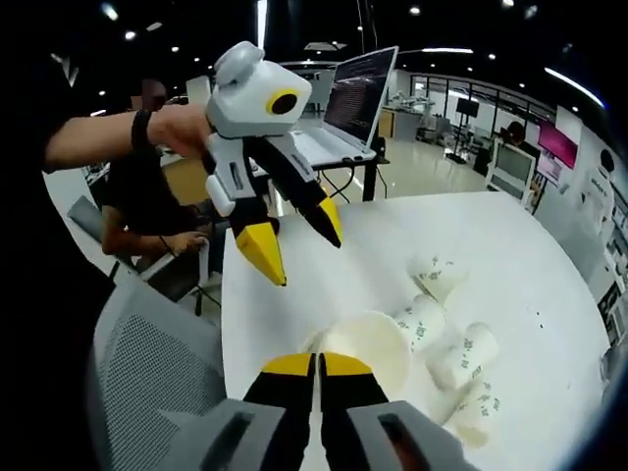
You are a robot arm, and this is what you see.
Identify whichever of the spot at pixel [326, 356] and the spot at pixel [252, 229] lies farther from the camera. spot at pixel [252, 229]
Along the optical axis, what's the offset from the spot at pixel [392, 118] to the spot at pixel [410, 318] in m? -3.28
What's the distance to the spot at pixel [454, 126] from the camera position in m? 3.53
